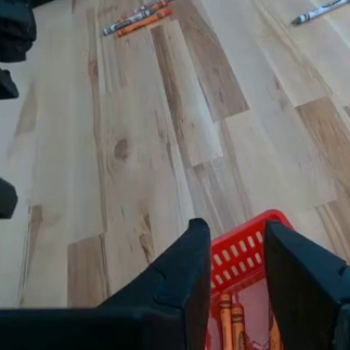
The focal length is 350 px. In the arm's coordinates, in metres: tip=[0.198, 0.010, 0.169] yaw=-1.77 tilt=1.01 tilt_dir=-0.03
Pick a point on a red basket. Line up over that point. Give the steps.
Red basket: at (240, 250)
Spot straight below the gripper: (289, 342)
Gap right in the picture ≈ -0.026 m
Gap up in the picture ≈ 0.057 m
Picture right, in the arm's axes = (cos(yaw), sin(yaw)) = (cos(-1.77), sin(-1.77)) = (-0.198, -0.980)
Picture up, in the arm's axes = (-sin(yaw), cos(yaw)) = (0.980, -0.198)
Move = gap right · picture right + gap up · picture up = -0.026 · (-0.198, -0.980) + 0.057 · (0.980, -0.198) = (0.061, 0.014) m
Goal = tip + move = (0.198, 0.010) + (0.061, 0.014) = (0.259, 0.024) m
Distance to move = √(0.061² + 0.014²) = 0.063 m
Lined up already (within 0.02 m)? 0.063 ≥ 0.02, so no
